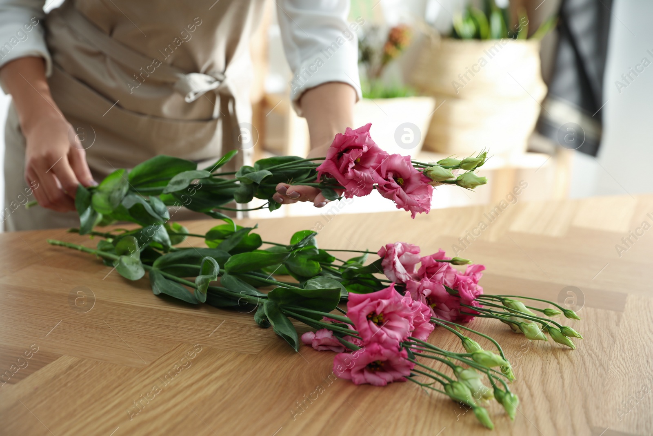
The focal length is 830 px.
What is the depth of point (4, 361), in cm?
69.2
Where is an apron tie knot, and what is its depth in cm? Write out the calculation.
Location: (196, 84)
Edge pixels: (174, 89), (224, 78)
Apparent span = √((224 − 174)² + (89 − 78)²) = 51 px
Physical span ≈ 6.7 cm
Distance = focal length × physical span / apparent span = 830 × 6.7 / 51 = 109.0 cm
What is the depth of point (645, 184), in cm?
190.2
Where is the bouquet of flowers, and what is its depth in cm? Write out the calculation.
Location: (318, 274)
Edge pixels: (80, 187), (573, 344)
Apparent span = √((573 − 80)² + (344 − 187)²) = 517 px
Physical span ≈ 46.4 cm
Distance = focal length × physical span / apparent span = 830 × 46.4 / 517 = 74.5 cm
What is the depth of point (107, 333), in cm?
73.2
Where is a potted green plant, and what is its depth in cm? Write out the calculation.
Location: (390, 92)
Edge pixels: (375, 26), (405, 154)
Apparent span = √((405 − 375)² + (154 − 26)²) = 131 px
Physical span ≈ 31.6 cm
Distance = focal length × physical span / apparent span = 830 × 31.6 / 131 = 200.2 cm
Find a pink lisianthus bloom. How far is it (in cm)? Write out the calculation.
Location: (374, 365)
Edge pixels: (333, 366), (414, 364)
Apparent span = √((414 − 333)² + (366 − 364)²) = 81 px
Physical span ≈ 6.6 cm
Distance = focal length × physical span / apparent span = 830 × 6.6 / 81 = 67.6 cm
